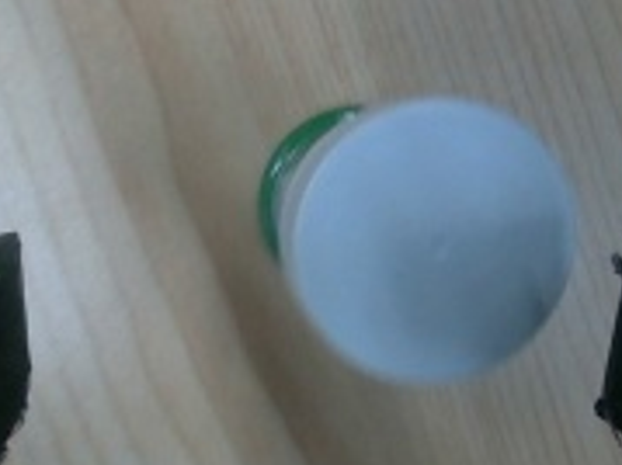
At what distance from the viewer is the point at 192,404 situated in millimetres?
161

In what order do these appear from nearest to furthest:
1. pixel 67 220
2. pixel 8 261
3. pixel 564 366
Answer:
pixel 8 261, pixel 67 220, pixel 564 366

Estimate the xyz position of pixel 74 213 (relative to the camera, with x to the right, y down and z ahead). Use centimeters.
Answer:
(-4.8, -0.4, 15.1)

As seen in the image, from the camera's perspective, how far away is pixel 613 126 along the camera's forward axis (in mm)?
167

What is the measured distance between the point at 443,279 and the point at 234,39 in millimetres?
72

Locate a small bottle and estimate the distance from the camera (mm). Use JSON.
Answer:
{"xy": [425, 237], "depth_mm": 104}

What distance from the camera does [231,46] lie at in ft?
0.495

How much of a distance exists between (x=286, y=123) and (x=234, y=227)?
2.4 centimetres

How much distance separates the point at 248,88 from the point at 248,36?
0.010 metres

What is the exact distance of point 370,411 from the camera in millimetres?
167

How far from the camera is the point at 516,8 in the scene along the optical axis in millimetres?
160

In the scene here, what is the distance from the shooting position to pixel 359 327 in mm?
104

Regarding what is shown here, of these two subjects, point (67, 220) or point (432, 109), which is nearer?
point (432, 109)

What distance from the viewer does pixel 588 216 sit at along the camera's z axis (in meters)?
0.169

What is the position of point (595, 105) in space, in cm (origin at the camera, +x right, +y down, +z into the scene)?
(6.0, -2.7, 16.6)

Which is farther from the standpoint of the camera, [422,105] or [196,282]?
[196,282]

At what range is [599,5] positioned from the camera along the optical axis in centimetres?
16.2

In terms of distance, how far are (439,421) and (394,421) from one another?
10 millimetres
